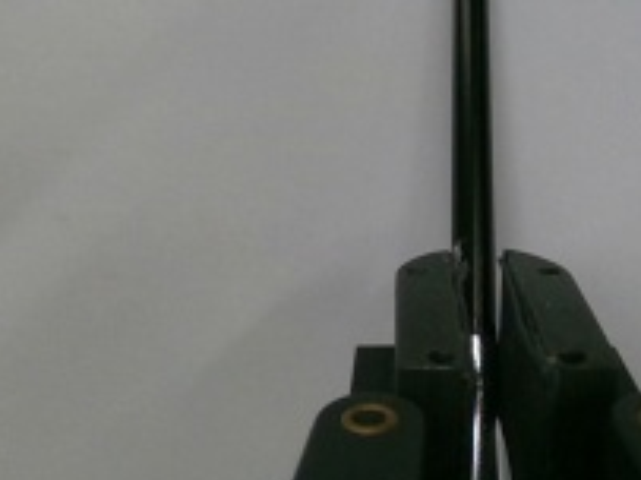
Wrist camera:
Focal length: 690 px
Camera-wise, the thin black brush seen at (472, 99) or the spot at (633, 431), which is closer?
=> The spot at (633, 431).
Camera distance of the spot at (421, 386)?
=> ~76 millimeters.
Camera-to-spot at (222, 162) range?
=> ~141 millimeters.
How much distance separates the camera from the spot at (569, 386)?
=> ~71 millimeters.
